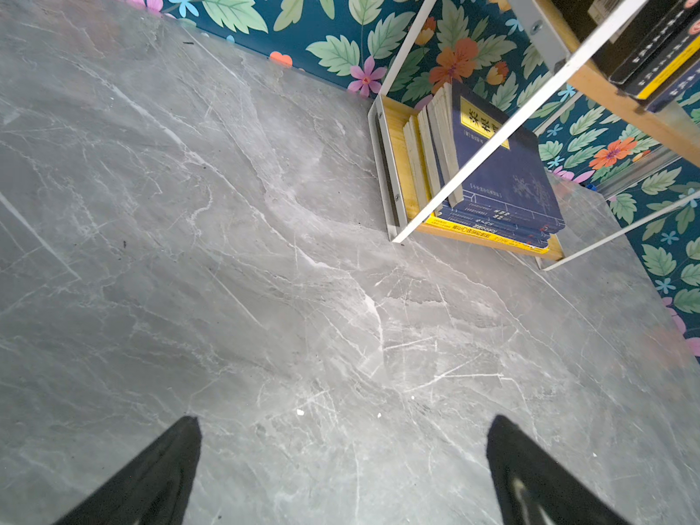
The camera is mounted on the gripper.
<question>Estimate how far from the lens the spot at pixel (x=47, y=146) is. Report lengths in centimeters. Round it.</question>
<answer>about 22 cm</answer>
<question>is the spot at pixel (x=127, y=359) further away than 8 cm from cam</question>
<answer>yes</answer>
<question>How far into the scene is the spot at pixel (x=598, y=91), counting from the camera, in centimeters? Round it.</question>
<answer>about 20 cm</answer>
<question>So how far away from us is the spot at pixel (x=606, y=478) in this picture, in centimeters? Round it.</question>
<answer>about 33 cm</answer>
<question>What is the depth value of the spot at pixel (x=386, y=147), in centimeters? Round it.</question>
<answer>about 37 cm</answer>
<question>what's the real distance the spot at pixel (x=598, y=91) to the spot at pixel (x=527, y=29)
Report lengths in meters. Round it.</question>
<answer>about 0.06 m</answer>
